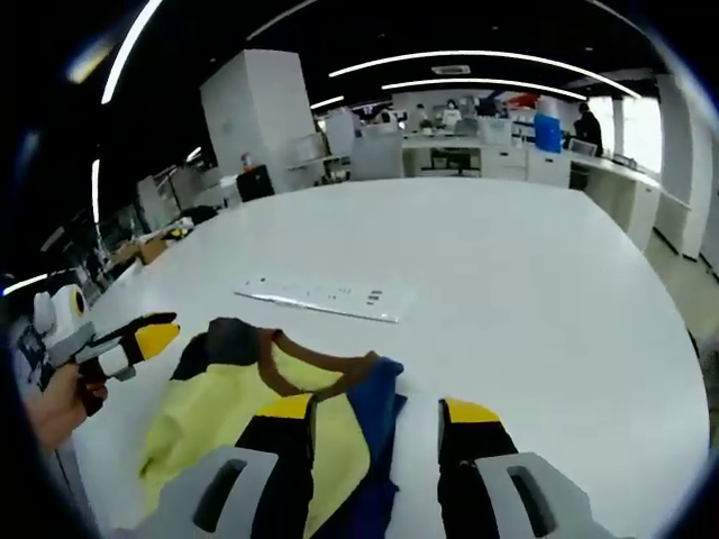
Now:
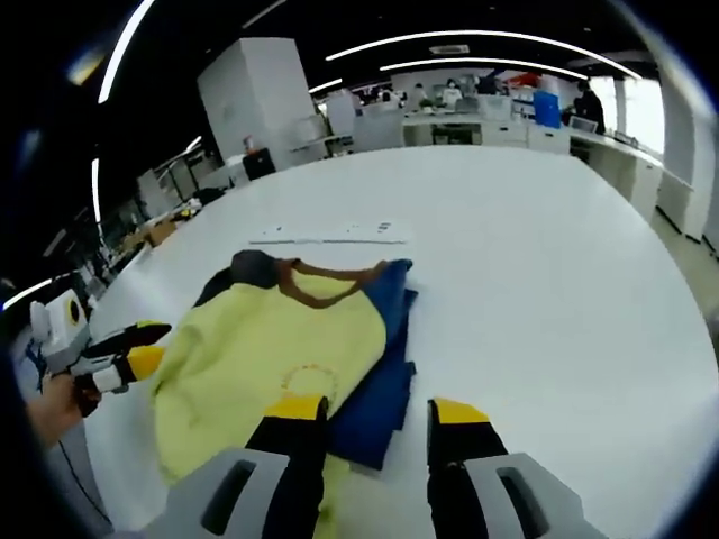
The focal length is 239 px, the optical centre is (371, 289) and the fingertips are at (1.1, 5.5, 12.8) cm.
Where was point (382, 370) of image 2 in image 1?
[364, 489]
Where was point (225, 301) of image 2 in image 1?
[201, 387]
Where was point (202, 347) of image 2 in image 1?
[182, 440]
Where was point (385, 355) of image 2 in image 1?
[368, 474]
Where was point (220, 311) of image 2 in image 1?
[197, 400]
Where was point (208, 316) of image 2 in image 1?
[185, 404]
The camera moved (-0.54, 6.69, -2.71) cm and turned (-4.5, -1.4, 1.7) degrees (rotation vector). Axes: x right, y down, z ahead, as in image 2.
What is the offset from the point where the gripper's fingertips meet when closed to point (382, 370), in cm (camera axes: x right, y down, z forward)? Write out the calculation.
In image 1: (364, 489)
Lens distortion: too large to triangulate
Depth ≈ 14.8 cm
Right of the camera ≈ 0.7 cm
Down from the camera ≈ 5.2 cm
Offset = (right, down, depth) − fingertips = (0.7, 5.2, 14.8) − (1.1, 5.5, 12.8) = (-0.4, -0.3, 2.0) cm
Is that point where the fingertips would close? no
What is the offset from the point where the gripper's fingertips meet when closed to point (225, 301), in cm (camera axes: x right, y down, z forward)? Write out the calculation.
In image 1: (201, 387)
Lens distortion: too large to triangulate
Depth ≈ 19.8 cm
Right of the camera ≈ -14.1 cm
Down from the camera ≈ 1.1 cm
Offset = (right, down, depth) − fingertips = (-14.1, 1.1, 19.8) − (1.1, 5.5, 12.8) = (-15.2, -4.4, 7.0) cm
Is that point where the fingertips would close? no
